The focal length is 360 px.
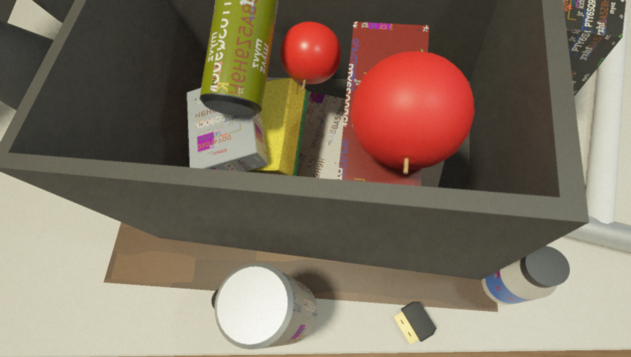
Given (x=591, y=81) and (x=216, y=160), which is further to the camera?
(x=591, y=81)

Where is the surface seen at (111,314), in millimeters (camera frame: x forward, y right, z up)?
(435, -244, -163)

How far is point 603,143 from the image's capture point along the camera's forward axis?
1.274 ft

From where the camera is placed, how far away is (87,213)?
49.6 centimetres

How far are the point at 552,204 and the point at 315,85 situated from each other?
1.219 ft

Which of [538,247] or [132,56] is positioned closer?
[538,247]

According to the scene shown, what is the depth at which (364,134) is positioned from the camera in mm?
240

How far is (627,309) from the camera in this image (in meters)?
0.348

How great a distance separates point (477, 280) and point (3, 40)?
487 millimetres

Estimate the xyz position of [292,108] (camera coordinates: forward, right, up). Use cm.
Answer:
(36.5, -2.3, 7.0)

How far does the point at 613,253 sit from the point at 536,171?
0.783 feet

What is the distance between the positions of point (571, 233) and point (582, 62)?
0.548 ft

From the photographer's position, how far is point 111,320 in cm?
43.1

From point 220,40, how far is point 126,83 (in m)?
0.138

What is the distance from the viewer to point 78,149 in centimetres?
32.0

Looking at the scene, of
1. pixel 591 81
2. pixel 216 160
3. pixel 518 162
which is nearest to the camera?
pixel 518 162

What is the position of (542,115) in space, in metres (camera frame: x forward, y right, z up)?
(0.216, 0.135, 0.037)

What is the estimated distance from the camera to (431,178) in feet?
1.316

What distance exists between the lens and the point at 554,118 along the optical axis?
201 mm

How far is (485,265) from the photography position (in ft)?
1.013

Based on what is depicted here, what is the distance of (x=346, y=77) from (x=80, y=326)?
45.7cm

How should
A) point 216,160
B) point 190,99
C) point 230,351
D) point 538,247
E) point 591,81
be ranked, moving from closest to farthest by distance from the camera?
point 538,247, point 216,160, point 190,99, point 230,351, point 591,81
